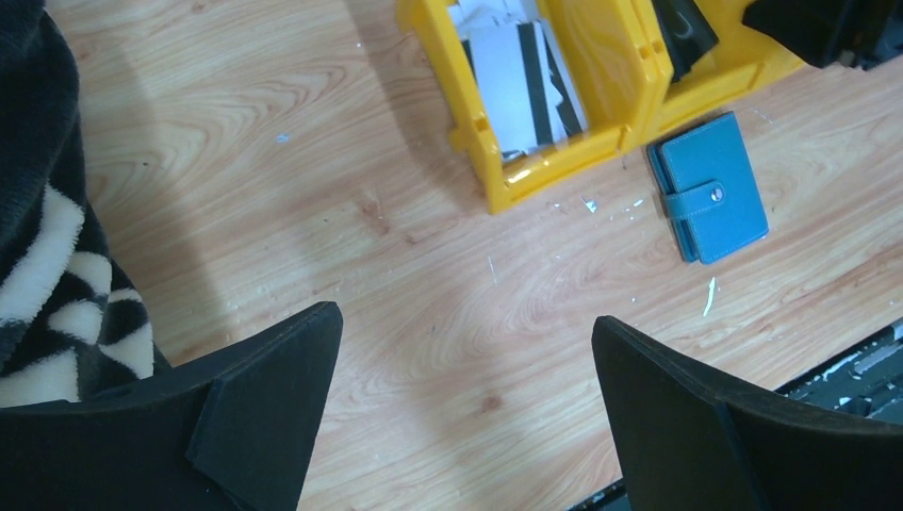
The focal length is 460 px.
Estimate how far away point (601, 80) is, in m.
0.31
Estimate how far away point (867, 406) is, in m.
0.44
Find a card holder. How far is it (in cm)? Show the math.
Position in the image: (701, 160)
Edges: (690, 131), (729, 253)
Span in pixels = √((729 - 690)² + (253 - 131)²) = 128 px
Real span ≈ 10.4 cm
Depth = focal length × real span / span in pixels = 460 × 10.4 / 128 = 37.4 cm
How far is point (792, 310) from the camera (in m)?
0.41
